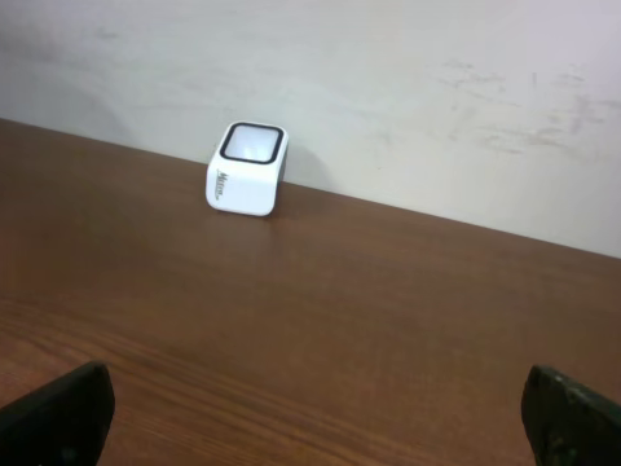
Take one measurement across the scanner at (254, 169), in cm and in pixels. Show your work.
Actual size ~ 9.2 cm
Opposite edges: (210, 162), (282, 174)
Size in the image = sqrt((282 - 210)**2 + (174 - 162)**2) = 73 px
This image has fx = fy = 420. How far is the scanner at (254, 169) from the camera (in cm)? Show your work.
Depth = focal length * actual size / size in the image = 420 * 9.2 / 73 = 52.9 cm
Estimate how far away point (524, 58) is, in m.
0.51
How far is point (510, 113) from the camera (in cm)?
53.6
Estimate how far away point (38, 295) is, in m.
0.37
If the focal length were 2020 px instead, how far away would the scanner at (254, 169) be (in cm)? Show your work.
Depth = focal length * actual size / size in the image = 2020 * 9.2 / 73 = 254.6 cm
